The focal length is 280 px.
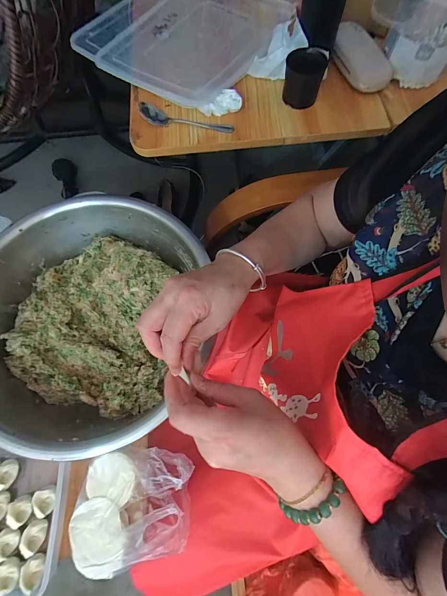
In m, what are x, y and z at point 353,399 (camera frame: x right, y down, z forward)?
(0.128, 0.100, 0.277)

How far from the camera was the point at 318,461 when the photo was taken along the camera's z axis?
0.241 metres

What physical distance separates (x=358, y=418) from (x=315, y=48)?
21.03 inches

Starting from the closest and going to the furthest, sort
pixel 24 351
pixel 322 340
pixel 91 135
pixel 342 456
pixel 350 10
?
1. pixel 342 456
2. pixel 322 340
3. pixel 24 351
4. pixel 350 10
5. pixel 91 135

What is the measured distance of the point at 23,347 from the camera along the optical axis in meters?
0.439

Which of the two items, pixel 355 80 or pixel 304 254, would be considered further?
pixel 355 80

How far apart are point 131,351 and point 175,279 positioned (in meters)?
0.260

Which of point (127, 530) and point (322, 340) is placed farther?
point (127, 530)

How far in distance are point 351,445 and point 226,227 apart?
1.590ft

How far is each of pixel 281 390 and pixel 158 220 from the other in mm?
327

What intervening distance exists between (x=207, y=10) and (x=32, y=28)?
345 mm

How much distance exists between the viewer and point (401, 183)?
0.244m

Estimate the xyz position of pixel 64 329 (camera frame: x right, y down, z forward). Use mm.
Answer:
(-258, 52, 456)

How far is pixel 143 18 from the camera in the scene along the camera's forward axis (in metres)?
0.562

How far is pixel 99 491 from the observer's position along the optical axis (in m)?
0.432

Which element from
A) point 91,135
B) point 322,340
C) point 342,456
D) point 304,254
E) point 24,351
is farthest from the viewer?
point 91,135

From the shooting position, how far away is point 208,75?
522 mm

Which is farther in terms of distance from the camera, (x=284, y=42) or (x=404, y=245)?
(x=284, y=42)

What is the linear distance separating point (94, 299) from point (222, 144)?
33.8cm

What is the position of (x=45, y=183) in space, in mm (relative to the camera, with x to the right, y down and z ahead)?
(-948, -610, 1503)

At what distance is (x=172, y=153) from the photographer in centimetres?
47.2

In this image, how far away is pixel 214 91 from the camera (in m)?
0.467

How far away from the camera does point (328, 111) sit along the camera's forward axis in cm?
46.6
